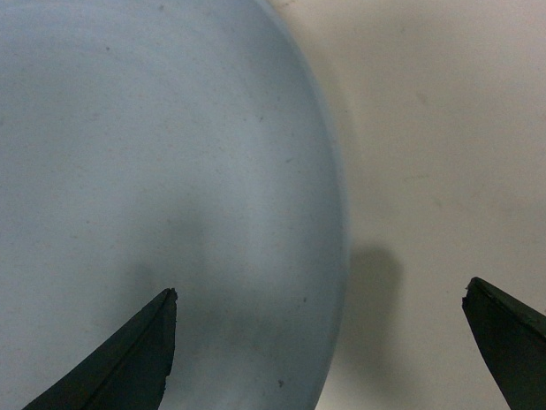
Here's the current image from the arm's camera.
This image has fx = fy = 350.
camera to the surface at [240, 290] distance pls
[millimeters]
114 mm
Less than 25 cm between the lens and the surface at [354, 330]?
yes
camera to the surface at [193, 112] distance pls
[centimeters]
12.7 cm
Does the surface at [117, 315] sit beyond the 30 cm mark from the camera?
no
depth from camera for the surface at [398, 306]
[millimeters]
119 mm
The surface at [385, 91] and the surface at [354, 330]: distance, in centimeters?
8.8 cm
